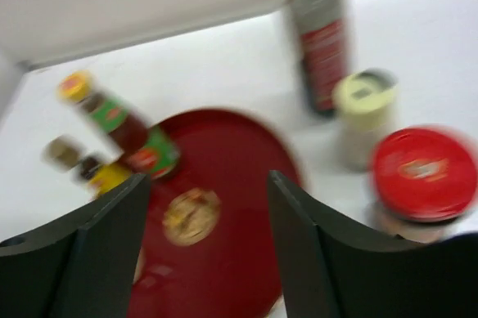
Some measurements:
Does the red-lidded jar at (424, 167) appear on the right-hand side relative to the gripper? Yes
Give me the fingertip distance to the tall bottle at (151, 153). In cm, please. 26.1 centimeters
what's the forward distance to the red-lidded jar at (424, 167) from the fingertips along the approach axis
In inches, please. 1.5 inches
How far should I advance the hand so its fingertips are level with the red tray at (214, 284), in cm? 2.4 centimeters
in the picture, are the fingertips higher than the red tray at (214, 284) Yes
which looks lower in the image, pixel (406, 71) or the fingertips The fingertips
